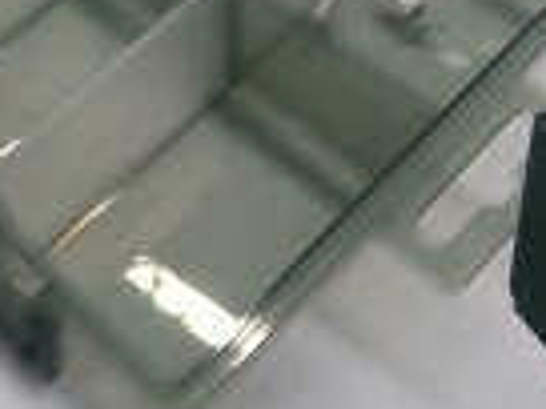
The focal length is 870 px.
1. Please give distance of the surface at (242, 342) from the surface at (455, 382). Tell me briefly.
Close to 2.1 in.
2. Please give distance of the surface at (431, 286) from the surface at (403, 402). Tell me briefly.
Close to 1.0 in.
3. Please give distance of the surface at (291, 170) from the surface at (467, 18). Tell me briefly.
Close to 2.3 in.
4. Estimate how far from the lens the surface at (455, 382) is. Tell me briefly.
Around 6.8 in.
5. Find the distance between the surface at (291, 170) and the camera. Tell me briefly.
Looks like 7.4 in.
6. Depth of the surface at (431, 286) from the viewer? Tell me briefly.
Somewhere near 7.1 in.
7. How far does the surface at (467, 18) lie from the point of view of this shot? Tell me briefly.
About 8.1 in from the camera.
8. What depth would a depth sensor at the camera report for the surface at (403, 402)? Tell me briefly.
Close to 6.8 in.
